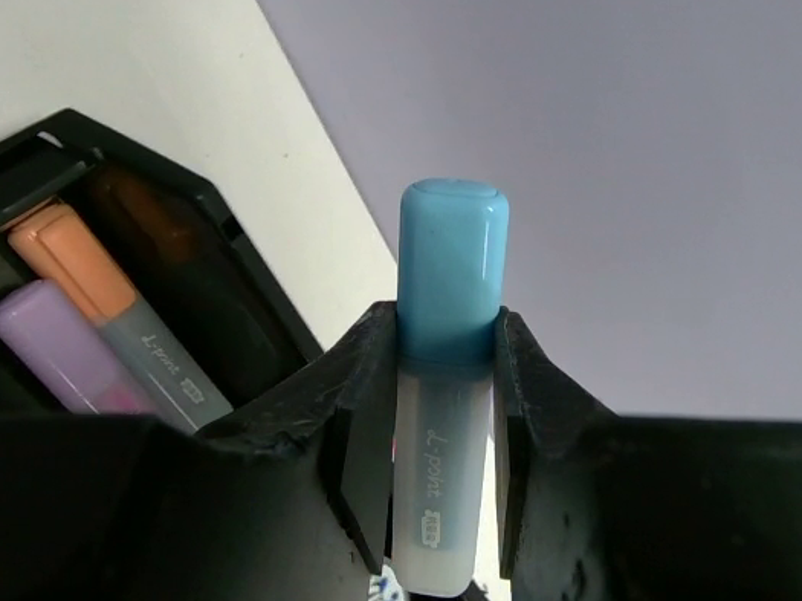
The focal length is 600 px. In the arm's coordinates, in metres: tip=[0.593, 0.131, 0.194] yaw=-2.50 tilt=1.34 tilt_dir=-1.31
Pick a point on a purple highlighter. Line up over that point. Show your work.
Purple highlighter: at (37, 321)
Going straight down, the gripper lands at: (118, 346)
Gap right in the picture ≈ -0.030 m
Gap up in the picture ≈ 0.006 m
Picture right, in the arm's axes = (cos(yaw), sin(yaw)) = (cos(-2.50), sin(-2.50)) = (-0.801, -0.598)
Picture up, in the arm's axes = (-sin(yaw), cos(yaw)) = (0.598, -0.801)
Move = gap right × picture right + gap up × picture up = -0.030 × (-0.801, -0.598) + 0.006 × (0.598, -0.801) = (0.028, 0.013) m
Goal = tip + move = (0.593, 0.131) + (0.028, 0.013) = (0.621, 0.144) m
Distance to move = √(0.028² + 0.013²) = 0.031 m
Lined up before the move (within 0.02 m)? 0.031 ≥ 0.02, so no
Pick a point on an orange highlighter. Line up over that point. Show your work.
Orange highlighter: at (58, 245)
Going straight down, the gripper lands at: (118, 346)
Gap right in the picture ≈ -0.026 m
Gap up in the picture ≈ 0.035 m
Picture right, in the arm's axes = (cos(yaw), sin(yaw)) = (cos(-2.50), sin(-2.50)) = (-0.801, -0.598)
Picture up, in the arm's axes = (-sin(yaw), cos(yaw)) = (0.598, -0.801)
Move = gap right × picture right + gap up × picture up = -0.026 × (-0.801, -0.598) + 0.035 × (0.598, -0.801) = (0.042, -0.012) m
Goal = tip + move = (0.593, 0.131) + (0.042, -0.012) = (0.635, 0.119) m
Distance to move = √(0.042² + (-0.012)²) = 0.044 m
Lined up before the move (within 0.02 m)? 0.044 ≥ 0.02, so no
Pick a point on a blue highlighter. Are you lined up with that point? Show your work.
Blue highlighter: at (451, 219)
Going straight down, the gripper lands at: (118, 346)
Gap right in the picture ≈ -0.025 m (measured in the arm's xy plane; from this camera angle, the point appears right of the landing spot)
Gap up in the picture ≈ 0.018 m
Picture right, in the arm's axes = (cos(yaw), sin(yaw)) = (cos(-2.50), sin(-2.50)) = (-0.801, -0.598)
Picture up, in the arm's axes = (-sin(yaw), cos(yaw)) = (0.598, -0.801)
Move = gap right × picture right + gap up × picture up = -0.025 × (-0.801, -0.598) + 0.018 × (0.598, -0.801) = (0.031, 0.001) m
Goal = tip + move = (0.593, 0.131) + (0.031, 0.001) = (0.624, 0.132) m
Distance to move = √(0.031² + 0.001²) = 0.031 m
Lined up (within 0.02 m)? 0.031 ≥ 0.02, so no
